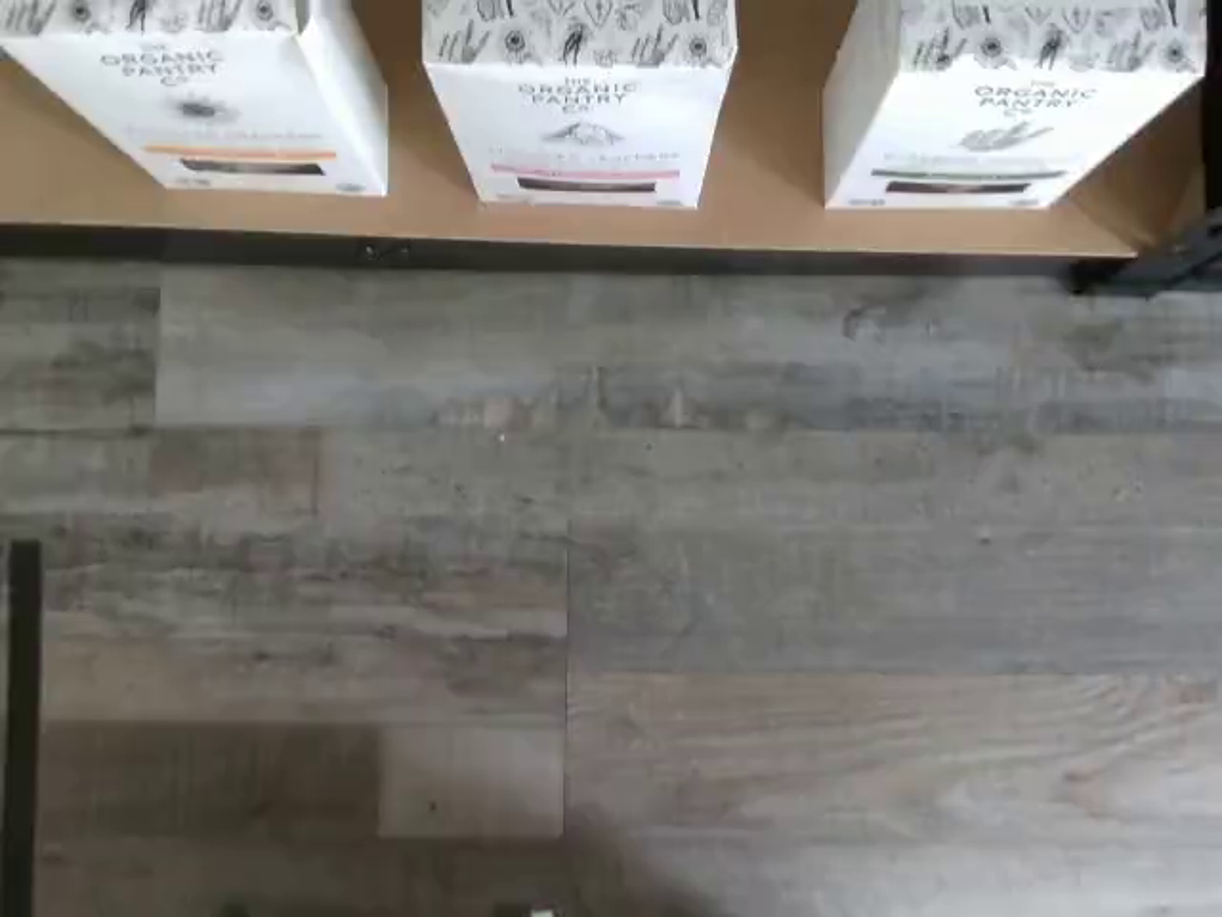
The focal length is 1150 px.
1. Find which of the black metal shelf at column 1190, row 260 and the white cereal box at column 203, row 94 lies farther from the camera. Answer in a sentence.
I'd go with the black metal shelf.
